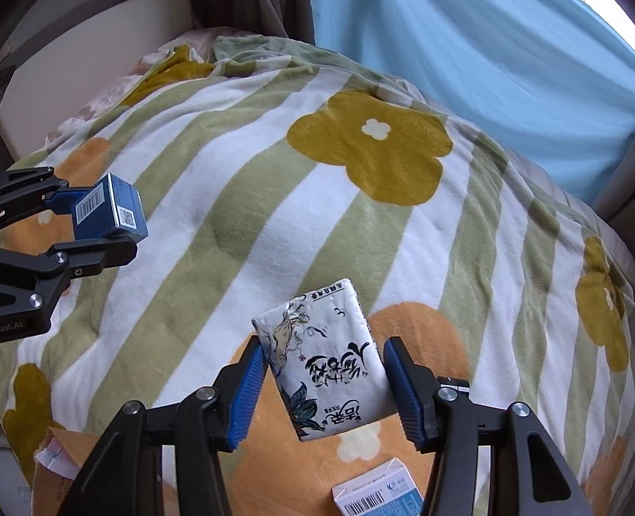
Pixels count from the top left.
Find the distance between the soft white tissue pack seen at [324, 365] and the surface at [383, 190]. Report lengths in cm. Number only.
Answer: 27.0
Depth of the surface at [397, 311] from the viewer? Report lengths in cm. Number only.
Answer: 24.6
Determine the distance from the surface at [182, 184] to the surface at [397, 311]. Report lengths in cm. Number only.
Answer: 28.7
